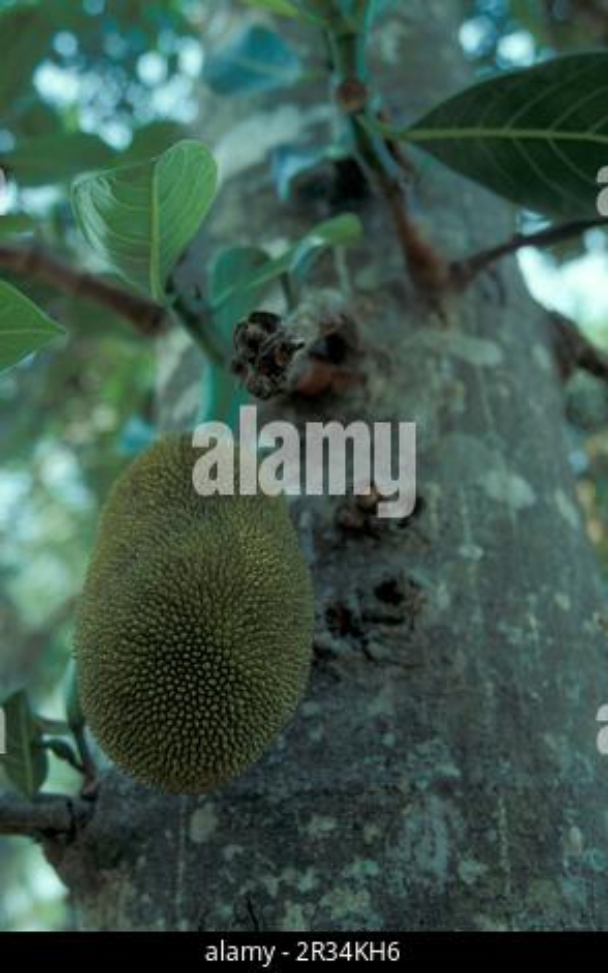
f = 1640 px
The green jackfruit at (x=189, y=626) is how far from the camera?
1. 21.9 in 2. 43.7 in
2
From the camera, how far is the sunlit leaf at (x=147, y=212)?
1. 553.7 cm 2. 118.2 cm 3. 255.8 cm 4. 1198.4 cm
2
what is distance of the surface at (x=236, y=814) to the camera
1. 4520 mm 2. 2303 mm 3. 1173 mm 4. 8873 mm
3
